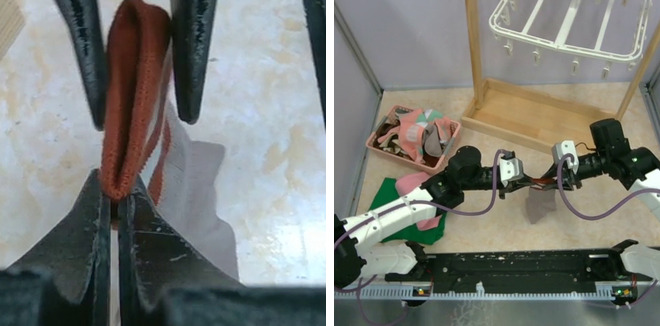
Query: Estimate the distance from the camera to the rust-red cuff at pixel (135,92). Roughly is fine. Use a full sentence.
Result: The rust-red cuff at pixel (135,92) is at a depth of 0.14 metres.
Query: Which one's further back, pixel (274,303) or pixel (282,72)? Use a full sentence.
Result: When pixel (274,303) and pixel (282,72) are compared by camera distance, the farther is pixel (282,72).
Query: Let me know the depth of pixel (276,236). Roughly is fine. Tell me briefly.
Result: The camera depth at pixel (276,236) is 0.38 metres.
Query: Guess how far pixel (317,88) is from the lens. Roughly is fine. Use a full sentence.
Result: The estimated depth of pixel (317,88) from the camera is 0.43 metres.
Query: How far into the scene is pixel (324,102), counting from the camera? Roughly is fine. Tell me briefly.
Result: Looking through the camera, pixel (324,102) is about 0.43 metres away.
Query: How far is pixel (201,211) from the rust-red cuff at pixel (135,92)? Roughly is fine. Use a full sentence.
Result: The segment joining pixel (201,211) and the rust-red cuff at pixel (135,92) has a length of 0.26 metres.
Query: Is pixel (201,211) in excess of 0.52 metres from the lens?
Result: nope
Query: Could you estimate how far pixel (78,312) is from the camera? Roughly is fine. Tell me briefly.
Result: Pixel (78,312) has a depth from the camera of 0.05 metres.
